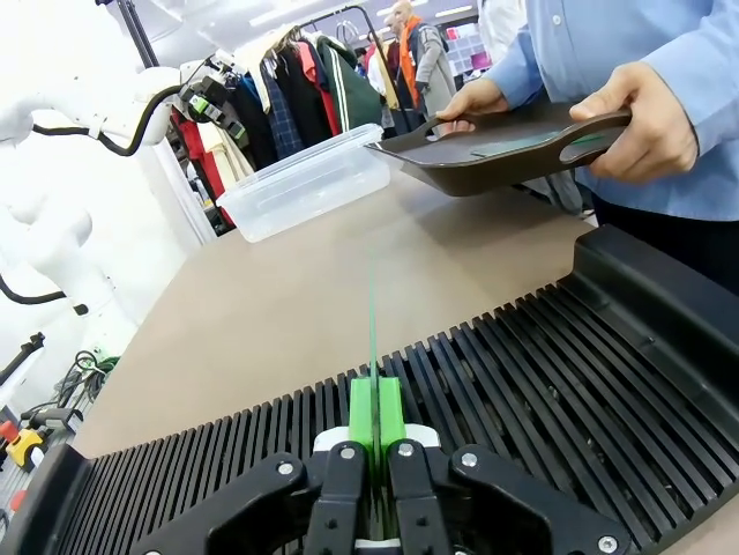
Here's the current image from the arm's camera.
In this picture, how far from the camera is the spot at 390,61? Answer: 337.8 cm
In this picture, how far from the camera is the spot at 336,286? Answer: 44.9 cm
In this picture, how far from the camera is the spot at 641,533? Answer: 10.7 cm
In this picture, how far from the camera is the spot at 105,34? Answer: 156.7 cm
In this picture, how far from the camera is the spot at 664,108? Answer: 21.8 cm
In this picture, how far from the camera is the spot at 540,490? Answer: 8.3 cm
